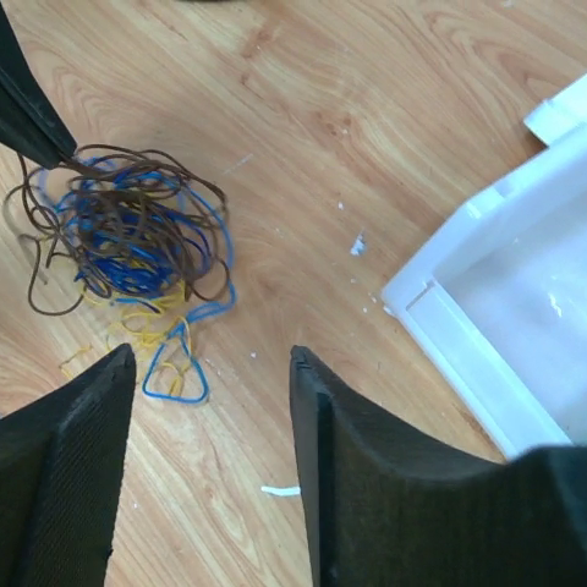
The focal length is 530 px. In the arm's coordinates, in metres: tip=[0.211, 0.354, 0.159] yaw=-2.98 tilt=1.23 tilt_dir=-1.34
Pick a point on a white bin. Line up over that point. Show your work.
White bin: pixel (572, 299)
Going straight down, the gripper lands at: (274, 420)
Gap right in the image ~ 0.156 m
Gap up in the image ~ 0.057 m
Image right, in the arm's axes = (cos(yaw), sin(yaw)) = (cos(-2.98), sin(-2.98)) = (-0.987, -0.161)
Image up, in the arm's axes = (-sin(yaw), cos(yaw)) = (0.161, -0.987)
Move = gap right * image right + gap up * image up = 0.156 * (-0.987, -0.161) + 0.057 * (0.161, -0.987) = (-0.145, -0.081) m
Goal = tip + move = (0.211, 0.354) + (-0.145, -0.081) = (0.066, 0.273) m
Length of the move = sqrt((-0.145)**2 + (-0.081)**2) = 0.166 m
Lined up to begin with (within 0.02 m)? 0.166 >= 0.02, so no
